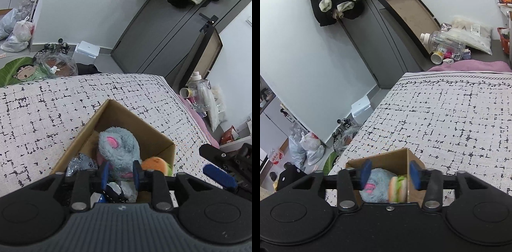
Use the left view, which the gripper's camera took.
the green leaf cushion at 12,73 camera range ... 70.7 cm
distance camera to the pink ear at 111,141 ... 24.0 cm
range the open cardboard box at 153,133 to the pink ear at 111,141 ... 8.0 cm
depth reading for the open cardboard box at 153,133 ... 26.3 cm
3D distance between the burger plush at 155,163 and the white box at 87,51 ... 113.3 cm
